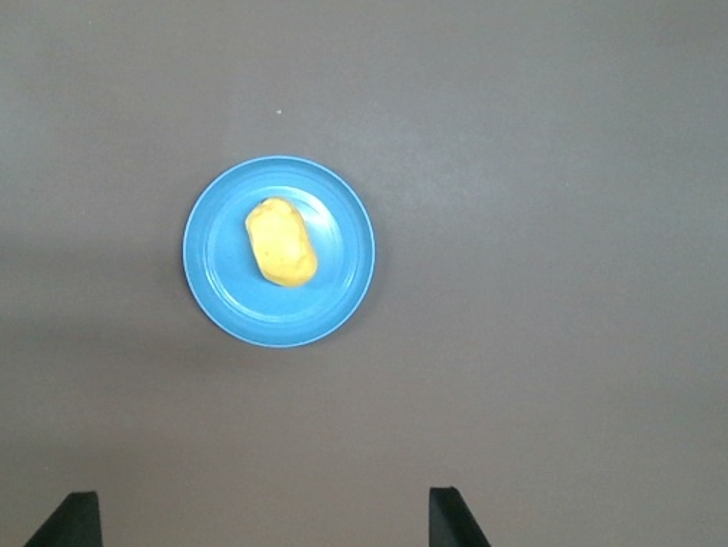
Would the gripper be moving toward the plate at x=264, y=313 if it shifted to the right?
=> No
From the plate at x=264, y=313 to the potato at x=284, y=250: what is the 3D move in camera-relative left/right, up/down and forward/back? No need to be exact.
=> Right: 0.02 metres, up: 0.06 metres, back: 0.05 metres
